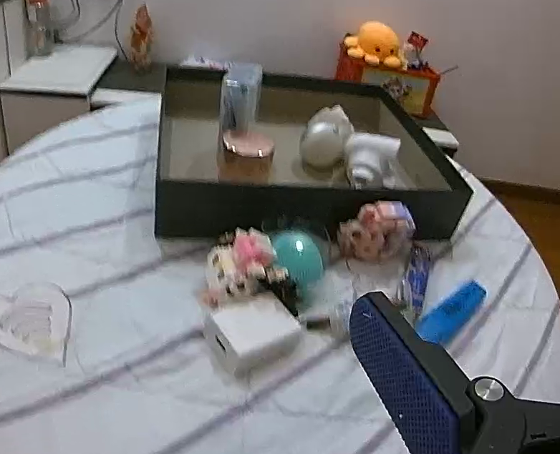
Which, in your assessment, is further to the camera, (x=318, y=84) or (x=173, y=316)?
(x=318, y=84)

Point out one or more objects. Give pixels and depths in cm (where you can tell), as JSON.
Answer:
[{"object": "white box", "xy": [251, 336], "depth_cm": 25.7}, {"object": "blue bar", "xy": [451, 309], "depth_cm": 31.3}, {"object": "black tray", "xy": [317, 210], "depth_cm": 34.4}, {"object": "clear heart-shaped dish", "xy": [32, 320]}, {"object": "teal ball", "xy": [298, 257], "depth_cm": 31.2}, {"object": "striped cloth", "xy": [174, 448], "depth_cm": 20.7}]

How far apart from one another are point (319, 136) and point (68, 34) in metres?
1.311

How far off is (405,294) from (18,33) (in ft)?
4.494

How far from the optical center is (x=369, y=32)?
128.5 cm

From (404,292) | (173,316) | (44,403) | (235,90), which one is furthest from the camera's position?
(235,90)

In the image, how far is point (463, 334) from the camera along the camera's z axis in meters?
0.311

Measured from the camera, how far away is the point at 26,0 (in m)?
1.105

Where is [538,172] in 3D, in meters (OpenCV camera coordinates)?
(1.328, -0.213, 1.947)

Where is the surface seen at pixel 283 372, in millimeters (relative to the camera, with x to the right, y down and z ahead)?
(5, 89, 263)

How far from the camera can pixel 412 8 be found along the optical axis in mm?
1417

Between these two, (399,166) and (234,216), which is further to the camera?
(399,166)

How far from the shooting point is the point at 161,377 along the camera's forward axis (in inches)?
9.42

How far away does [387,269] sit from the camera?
35.7cm

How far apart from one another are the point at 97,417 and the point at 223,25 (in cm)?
142.4

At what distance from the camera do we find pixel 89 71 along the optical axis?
1199 mm

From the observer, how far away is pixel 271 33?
142.6 centimetres

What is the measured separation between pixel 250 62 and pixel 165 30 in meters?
0.320
